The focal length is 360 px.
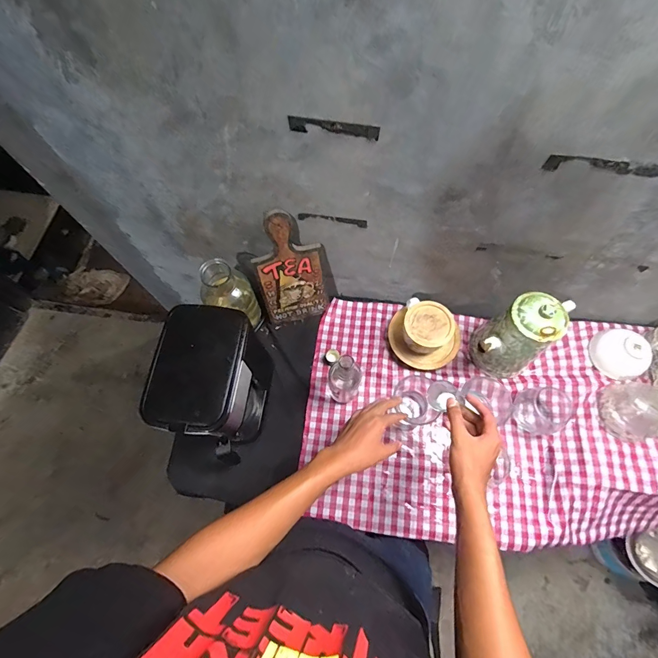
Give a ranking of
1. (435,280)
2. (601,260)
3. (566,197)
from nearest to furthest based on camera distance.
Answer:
1. (566,197)
2. (601,260)
3. (435,280)

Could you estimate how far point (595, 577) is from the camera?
1249mm

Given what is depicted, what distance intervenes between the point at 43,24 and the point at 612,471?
3.647ft

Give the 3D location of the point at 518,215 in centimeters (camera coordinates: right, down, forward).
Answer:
(30.2, -18.1, 56.5)

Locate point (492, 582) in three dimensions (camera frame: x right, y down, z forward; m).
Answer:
(0.177, 0.274, 0.385)

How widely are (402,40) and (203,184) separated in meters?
0.383

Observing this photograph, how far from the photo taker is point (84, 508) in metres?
1.401

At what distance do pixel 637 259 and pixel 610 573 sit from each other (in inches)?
49.34

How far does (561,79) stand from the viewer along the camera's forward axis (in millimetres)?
379

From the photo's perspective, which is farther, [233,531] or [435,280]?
[435,280]

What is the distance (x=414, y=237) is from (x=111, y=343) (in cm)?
152.2

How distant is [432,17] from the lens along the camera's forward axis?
34.8 cm

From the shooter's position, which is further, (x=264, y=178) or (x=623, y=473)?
(x=623, y=473)

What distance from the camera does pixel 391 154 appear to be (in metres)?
0.496

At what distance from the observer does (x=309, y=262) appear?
0.730 m

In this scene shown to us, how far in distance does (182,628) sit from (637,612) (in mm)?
1687

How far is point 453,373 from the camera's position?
790 mm

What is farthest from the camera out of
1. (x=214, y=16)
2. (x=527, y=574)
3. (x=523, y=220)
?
(x=527, y=574)

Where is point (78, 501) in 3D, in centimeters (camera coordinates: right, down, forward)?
(-99.3, 68.6, 141.0)

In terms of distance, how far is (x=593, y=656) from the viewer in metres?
1.184

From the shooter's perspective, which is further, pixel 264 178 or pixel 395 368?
pixel 395 368

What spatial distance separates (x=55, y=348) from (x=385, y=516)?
1.636m

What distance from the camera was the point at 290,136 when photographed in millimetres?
507
